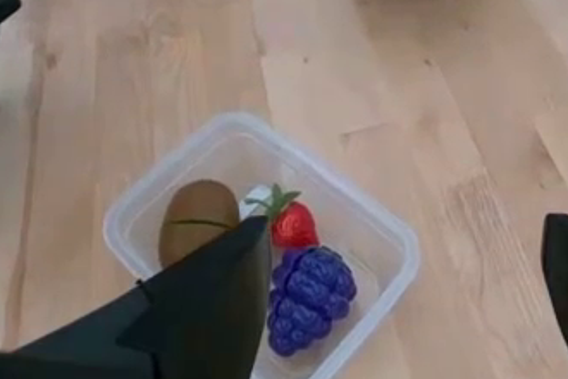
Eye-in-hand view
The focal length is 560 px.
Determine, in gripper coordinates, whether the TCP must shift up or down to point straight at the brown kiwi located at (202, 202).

down

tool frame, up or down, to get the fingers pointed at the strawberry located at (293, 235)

down

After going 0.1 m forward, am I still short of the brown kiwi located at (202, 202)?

yes

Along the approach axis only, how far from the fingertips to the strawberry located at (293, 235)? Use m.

0.211 m

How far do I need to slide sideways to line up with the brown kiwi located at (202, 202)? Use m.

left by 0.103 m

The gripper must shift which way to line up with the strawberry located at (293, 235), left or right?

left

